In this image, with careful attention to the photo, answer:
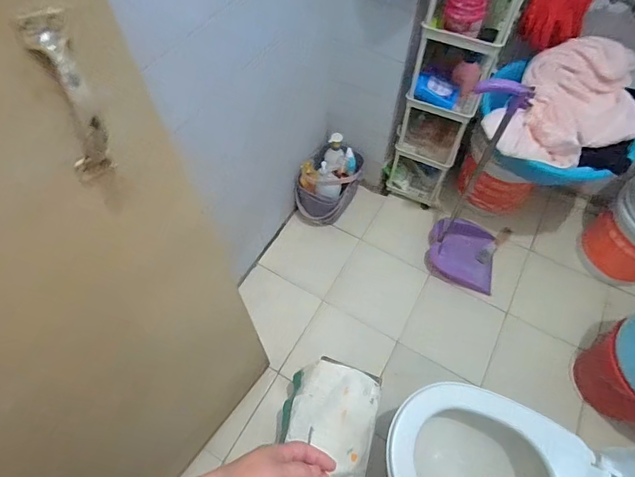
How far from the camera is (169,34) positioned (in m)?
0.700

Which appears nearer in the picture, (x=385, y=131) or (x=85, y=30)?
(x=85, y=30)

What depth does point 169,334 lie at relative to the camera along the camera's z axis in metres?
0.642

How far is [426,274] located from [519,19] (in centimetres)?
86.8

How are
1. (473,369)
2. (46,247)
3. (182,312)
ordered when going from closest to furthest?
1. (46,247)
2. (182,312)
3. (473,369)

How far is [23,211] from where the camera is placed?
0.354 metres

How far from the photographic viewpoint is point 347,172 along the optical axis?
143.6 cm

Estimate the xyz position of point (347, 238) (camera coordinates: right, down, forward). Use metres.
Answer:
(0.114, 0.001, 1.475)

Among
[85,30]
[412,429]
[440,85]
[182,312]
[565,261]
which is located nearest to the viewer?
[85,30]

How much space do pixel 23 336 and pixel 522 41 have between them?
1.412 m

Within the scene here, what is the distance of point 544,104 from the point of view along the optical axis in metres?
1.177

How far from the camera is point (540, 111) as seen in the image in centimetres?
117.0

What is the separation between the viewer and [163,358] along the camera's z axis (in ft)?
2.110

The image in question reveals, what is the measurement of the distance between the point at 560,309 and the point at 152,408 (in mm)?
1382

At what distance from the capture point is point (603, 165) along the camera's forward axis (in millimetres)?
1119

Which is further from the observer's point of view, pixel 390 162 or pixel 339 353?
pixel 390 162

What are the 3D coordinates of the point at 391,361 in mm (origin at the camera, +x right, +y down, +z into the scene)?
(254, 420, 1310)

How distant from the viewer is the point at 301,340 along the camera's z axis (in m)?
1.319

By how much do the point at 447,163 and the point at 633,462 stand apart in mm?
947

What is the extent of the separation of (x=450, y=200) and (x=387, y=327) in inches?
23.29

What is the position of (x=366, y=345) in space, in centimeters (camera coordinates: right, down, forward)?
(17.1, 37.3, 133.2)

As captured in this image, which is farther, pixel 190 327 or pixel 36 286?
pixel 190 327

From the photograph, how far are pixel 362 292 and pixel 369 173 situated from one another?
0.515 meters
